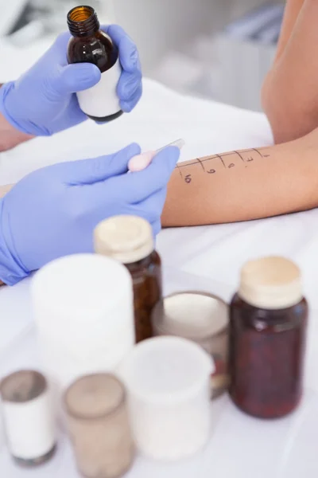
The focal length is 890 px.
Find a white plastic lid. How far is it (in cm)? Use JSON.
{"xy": [81, 290], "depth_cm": 55.9}
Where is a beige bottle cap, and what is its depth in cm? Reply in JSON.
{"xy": [271, 283], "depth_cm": 56.0}
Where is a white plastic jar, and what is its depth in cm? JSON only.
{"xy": [82, 316], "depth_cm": 54.4}
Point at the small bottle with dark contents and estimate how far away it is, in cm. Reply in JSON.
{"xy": [268, 338], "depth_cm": 56.7}
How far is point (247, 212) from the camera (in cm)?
86.7
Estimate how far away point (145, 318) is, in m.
0.633
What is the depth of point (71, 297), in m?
0.553
